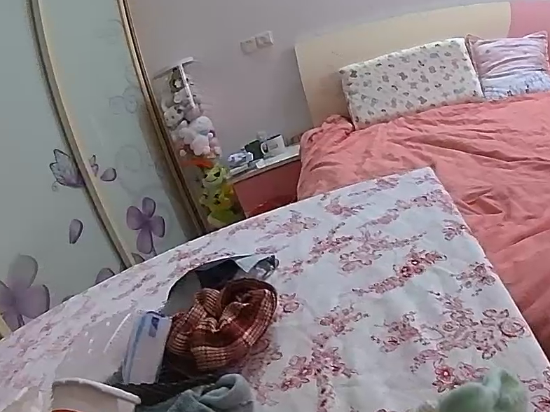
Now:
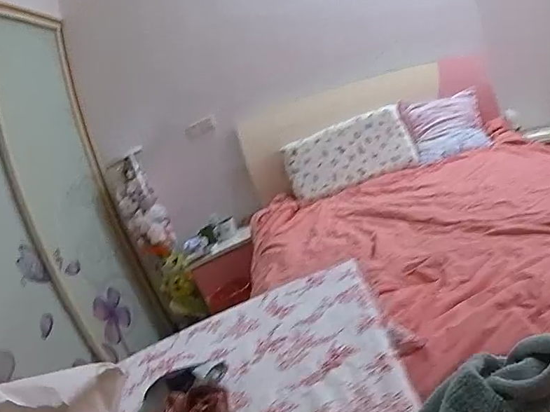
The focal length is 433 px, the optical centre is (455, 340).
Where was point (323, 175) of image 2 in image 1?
[381, 99]
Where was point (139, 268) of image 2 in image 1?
[178, 180]
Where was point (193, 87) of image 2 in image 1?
[251, 2]
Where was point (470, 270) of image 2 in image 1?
[537, 207]
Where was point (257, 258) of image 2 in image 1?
[305, 175]
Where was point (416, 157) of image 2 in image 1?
[480, 92]
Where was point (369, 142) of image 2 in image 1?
[433, 72]
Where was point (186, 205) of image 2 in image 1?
[233, 121]
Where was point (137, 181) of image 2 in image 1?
[185, 91]
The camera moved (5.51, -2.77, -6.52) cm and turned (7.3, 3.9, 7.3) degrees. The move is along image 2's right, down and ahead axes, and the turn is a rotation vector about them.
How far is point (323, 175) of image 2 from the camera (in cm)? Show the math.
Match in image 1: (381, 99)
Lens distortion: too large to triangulate
Depth by eye ≈ 204.5 cm
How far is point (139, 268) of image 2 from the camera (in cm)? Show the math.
Match in image 1: (178, 180)
Lens distortion: too large to triangulate
Depth by eye ≈ 205.2 cm
